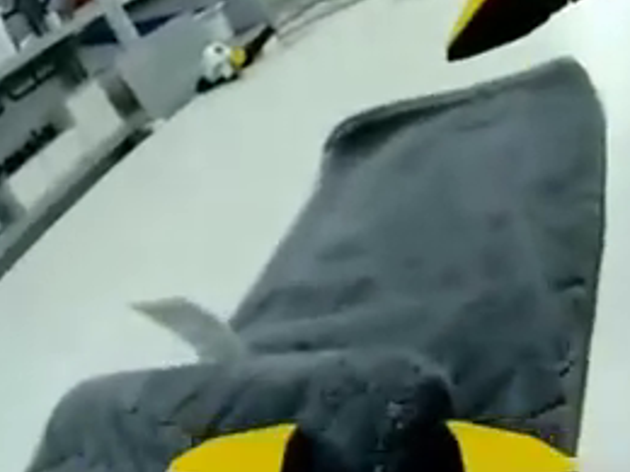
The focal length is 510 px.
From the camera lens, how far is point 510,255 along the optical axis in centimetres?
19.6

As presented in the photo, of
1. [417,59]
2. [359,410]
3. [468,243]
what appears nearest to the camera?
[359,410]

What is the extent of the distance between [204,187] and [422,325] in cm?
37.9

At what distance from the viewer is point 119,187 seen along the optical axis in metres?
0.822

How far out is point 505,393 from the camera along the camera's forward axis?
149mm

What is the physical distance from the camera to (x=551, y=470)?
0.083 metres

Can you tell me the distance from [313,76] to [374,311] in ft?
1.751

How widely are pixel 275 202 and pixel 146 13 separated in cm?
320.6

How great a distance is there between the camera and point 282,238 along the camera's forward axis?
340 mm

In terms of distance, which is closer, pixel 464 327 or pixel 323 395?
pixel 323 395

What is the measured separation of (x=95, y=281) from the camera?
0.488 m

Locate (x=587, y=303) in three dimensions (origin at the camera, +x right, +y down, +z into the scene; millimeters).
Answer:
(94, 25, 160)

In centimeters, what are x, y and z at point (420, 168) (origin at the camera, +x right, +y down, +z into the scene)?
(6.0, -3.8, 28.6)

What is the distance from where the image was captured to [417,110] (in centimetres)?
33.2

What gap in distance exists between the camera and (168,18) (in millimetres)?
3193

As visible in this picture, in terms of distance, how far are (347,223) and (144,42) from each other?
2153mm

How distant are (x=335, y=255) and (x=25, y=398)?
29.9 centimetres

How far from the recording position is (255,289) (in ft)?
0.946

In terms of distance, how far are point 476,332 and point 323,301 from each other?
84 mm

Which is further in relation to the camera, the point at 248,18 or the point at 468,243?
the point at 248,18

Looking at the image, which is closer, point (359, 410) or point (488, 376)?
point (359, 410)

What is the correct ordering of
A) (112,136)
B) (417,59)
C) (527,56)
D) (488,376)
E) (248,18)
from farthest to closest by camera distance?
1. (248,18)
2. (112,136)
3. (417,59)
4. (527,56)
5. (488,376)

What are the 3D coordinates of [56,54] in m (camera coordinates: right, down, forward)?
(-1.500, -1.000, 2.547)
